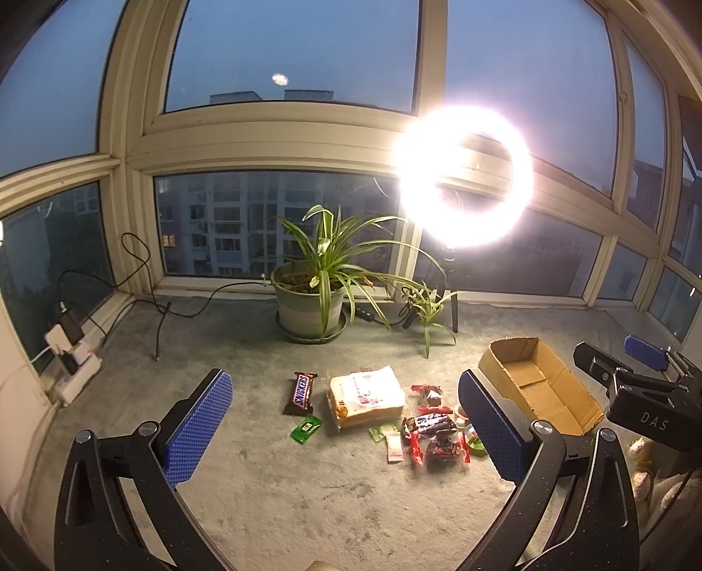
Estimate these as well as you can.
**Seen from the camera, which is farther off, the spot at column 139, row 368 or the spot at column 437, row 281?
[a] the spot at column 437, row 281
[b] the spot at column 139, row 368**
[a]

**Seen from the camera, which is farther off, the spot at column 146, row 121 or the spot at column 522, row 247?
[a] the spot at column 146, row 121
[b] the spot at column 522, row 247**
[b]

**Seen from the camera, which is farther off, the spot at column 414, row 472 or the spot at column 219, row 128?
[a] the spot at column 414, row 472
[b] the spot at column 219, row 128**
[b]

**From this vantage point, how far off is the spot at column 218, row 207?
[a] 54.8 cm
[b] 36.2 cm**
[a]

